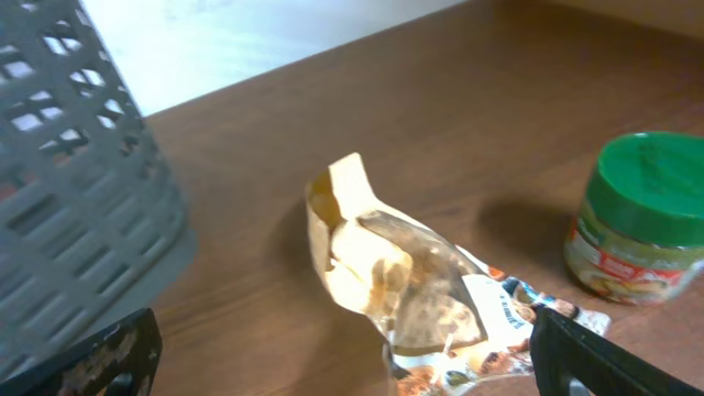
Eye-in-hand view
[request] Sorting detections by x descending, would the green-lidded jar come before or after an object sitting exactly at the image centre? Answer in JSON.
[reply] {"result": "before"}
[request] Suppose a half-photo thumbnail must exclude the green-lidded jar. Which half, right or left, should it show? Answer in JSON.
[reply] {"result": "left"}
